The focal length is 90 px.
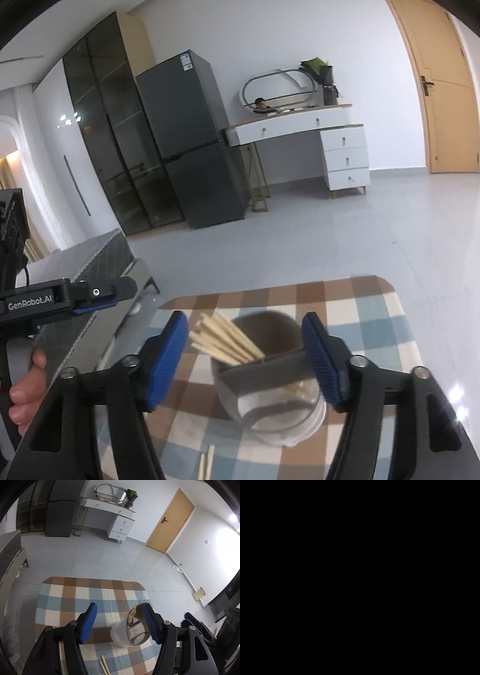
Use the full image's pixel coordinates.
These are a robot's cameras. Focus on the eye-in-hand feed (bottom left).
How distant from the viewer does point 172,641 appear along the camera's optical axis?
0.053 meters

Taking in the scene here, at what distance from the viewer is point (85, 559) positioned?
1.058m

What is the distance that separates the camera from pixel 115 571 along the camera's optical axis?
1126 mm

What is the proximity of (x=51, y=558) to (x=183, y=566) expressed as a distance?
296.7cm

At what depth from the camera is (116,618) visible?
0.368m

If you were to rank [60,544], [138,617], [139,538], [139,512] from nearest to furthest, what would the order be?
[138,617] → [60,544] → [139,512] → [139,538]

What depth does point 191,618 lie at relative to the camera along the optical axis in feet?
0.506

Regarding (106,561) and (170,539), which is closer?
(106,561)

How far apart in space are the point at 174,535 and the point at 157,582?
200.1cm

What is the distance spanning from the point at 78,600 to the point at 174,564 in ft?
9.379

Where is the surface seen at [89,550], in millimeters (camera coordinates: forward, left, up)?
(1197, 426, 443)

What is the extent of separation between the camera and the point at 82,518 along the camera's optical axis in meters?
1.376

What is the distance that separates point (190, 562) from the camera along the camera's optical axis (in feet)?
6.509

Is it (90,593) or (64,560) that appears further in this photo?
(64,560)

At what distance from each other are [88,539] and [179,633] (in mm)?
1640

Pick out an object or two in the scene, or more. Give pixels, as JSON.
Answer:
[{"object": "holder", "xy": [128, 631]}]

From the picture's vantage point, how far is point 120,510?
113.7 centimetres

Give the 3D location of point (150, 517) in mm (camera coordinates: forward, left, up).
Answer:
(1715, -744, 1530)
